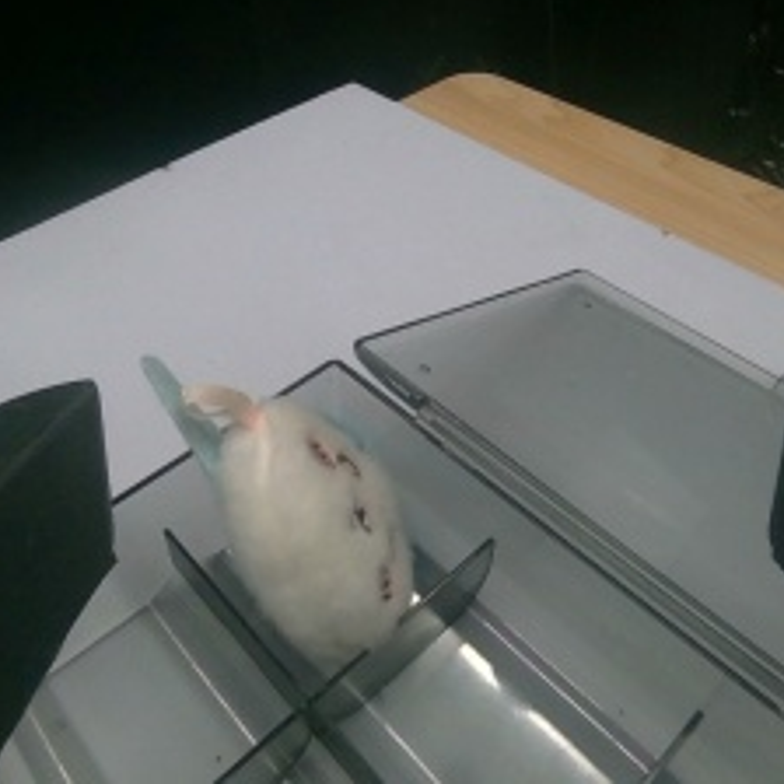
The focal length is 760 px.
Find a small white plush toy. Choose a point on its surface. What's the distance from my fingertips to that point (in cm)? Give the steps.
Where the fingertips would meet: pixel (419, 422), depth ≈ 11.2 cm
Small white plush toy: pixel (320, 551), depth ≈ 16.4 cm
Forward = object depth − fingertip depth = 16.4 − 11.2 = 5.2 cm
Right of the fingertips ≈ -1.7 cm
Down from the fingertips ≈ 3.2 cm
Total distance = √(forward² + right² + down²) = √(5.2² + (-1.7)² + 3.2²) = 6.3 cm
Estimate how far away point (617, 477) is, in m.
0.200
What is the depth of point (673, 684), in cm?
16.5
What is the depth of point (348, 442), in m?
0.188
